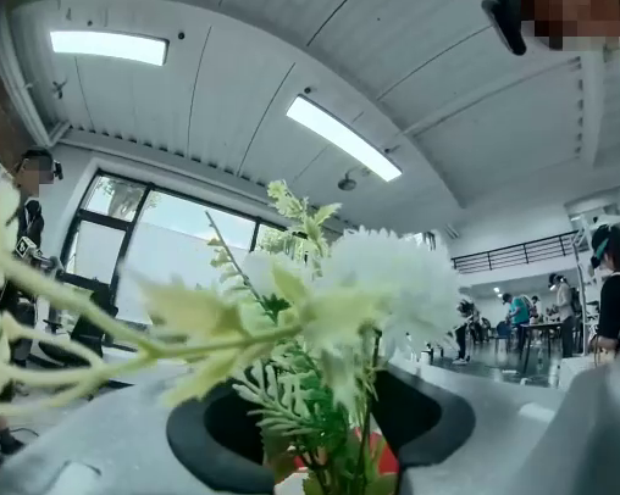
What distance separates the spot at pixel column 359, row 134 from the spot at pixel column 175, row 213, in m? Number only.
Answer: 2.5
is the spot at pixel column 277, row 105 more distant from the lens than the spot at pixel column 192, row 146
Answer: no
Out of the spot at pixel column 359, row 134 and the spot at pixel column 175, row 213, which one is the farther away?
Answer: spot at pixel column 175, row 213
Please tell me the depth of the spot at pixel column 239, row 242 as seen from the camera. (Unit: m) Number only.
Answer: 2.7
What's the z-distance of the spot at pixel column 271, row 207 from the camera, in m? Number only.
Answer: 2.8
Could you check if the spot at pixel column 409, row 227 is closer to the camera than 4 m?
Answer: yes
